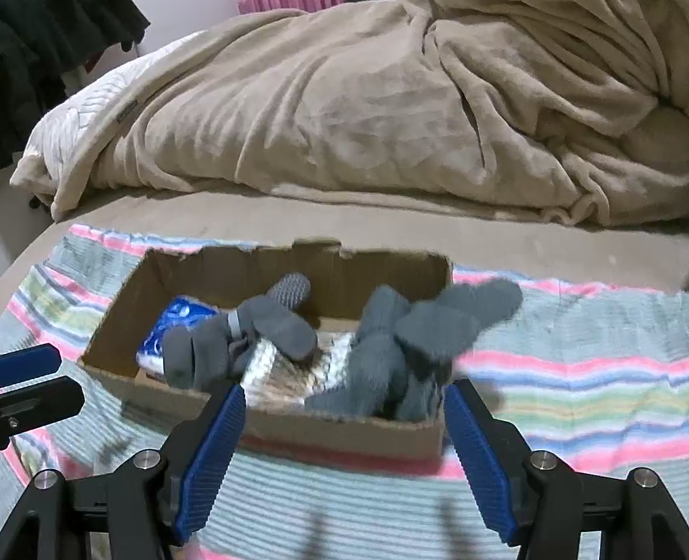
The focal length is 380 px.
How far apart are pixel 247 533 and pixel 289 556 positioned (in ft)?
0.100

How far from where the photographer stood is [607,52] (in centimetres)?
27.9

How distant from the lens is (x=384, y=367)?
7.25 inches

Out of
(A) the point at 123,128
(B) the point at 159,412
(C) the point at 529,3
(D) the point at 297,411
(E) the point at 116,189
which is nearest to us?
(D) the point at 297,411

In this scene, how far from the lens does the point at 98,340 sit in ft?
0.798

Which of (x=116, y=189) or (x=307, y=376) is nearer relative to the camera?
(x=307, y=376)

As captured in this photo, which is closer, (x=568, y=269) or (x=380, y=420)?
(x=380, y=420)

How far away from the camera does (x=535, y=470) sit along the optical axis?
0.068 metres

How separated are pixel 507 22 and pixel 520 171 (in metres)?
0.185

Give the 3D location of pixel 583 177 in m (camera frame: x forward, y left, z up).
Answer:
(0.350, -0.269, 0.117)

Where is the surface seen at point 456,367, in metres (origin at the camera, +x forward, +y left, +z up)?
(0.251, -0.079, -0.061)

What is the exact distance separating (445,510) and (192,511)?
0.168 meters

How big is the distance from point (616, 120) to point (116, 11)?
191.8 cm

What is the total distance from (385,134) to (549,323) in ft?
0.897

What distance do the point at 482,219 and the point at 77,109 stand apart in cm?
74.3

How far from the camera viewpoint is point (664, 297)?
249 mm

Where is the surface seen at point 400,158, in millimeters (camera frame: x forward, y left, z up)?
(417, -65, 142)

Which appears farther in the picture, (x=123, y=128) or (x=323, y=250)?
(x=123, y=128)

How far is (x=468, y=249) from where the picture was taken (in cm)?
38.6

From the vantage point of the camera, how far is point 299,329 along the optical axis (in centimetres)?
24.1

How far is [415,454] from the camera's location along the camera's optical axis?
194 millimetres

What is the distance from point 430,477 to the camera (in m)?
0.197

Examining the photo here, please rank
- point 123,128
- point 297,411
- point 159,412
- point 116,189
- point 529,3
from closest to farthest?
point 297,411 < point 159,412 < point 529,3 < point 123,128 < point 116,189
